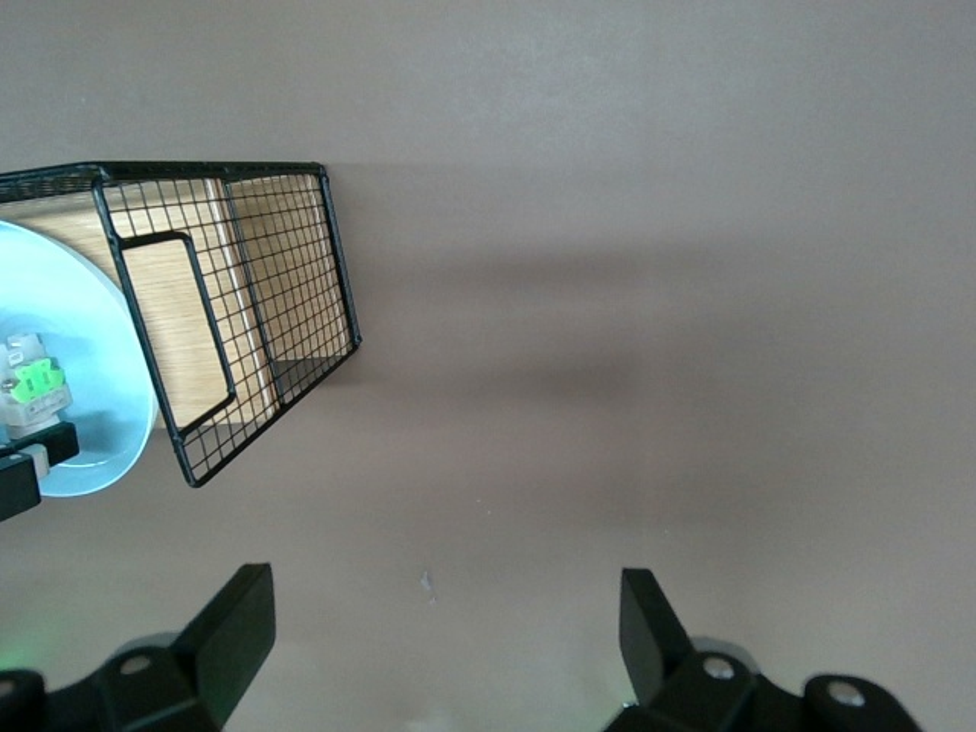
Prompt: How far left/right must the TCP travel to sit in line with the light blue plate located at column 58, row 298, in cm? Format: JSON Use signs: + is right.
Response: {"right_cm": -25.9}

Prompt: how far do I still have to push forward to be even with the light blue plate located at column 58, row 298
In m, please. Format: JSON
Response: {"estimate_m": 0.216}

